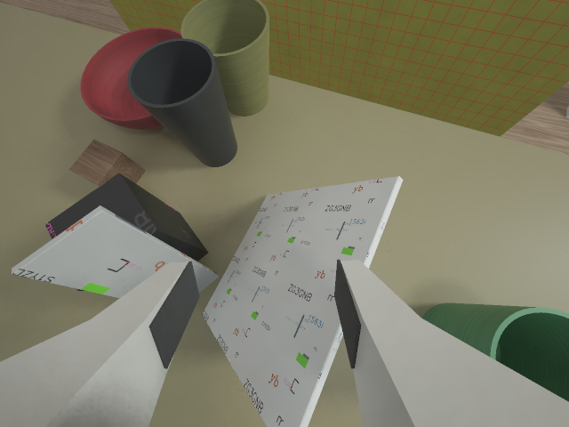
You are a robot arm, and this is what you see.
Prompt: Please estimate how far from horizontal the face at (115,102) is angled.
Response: 46°

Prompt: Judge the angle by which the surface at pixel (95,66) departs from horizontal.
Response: 81°

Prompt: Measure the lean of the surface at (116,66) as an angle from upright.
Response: 27°

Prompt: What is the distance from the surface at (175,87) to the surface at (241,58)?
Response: 73 mm

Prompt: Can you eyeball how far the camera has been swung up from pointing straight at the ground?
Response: 19°

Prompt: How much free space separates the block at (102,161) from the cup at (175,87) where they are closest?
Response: 63 mm

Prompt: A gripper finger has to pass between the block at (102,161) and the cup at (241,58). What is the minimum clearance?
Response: 125 mm

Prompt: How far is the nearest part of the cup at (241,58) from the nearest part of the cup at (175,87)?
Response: 6 mm

